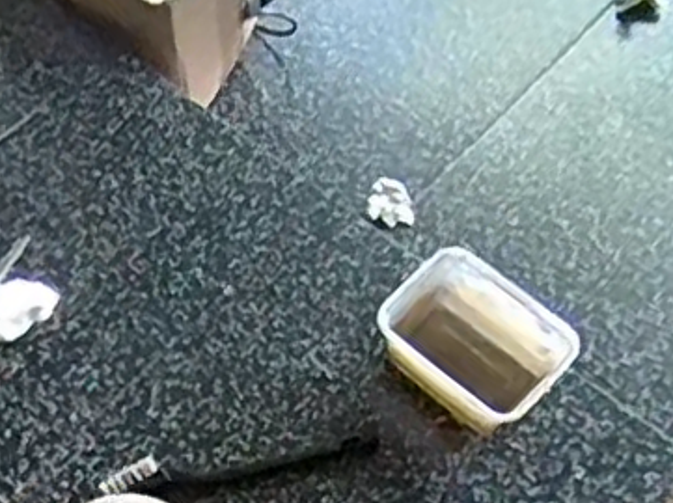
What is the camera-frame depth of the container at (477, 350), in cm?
66.5
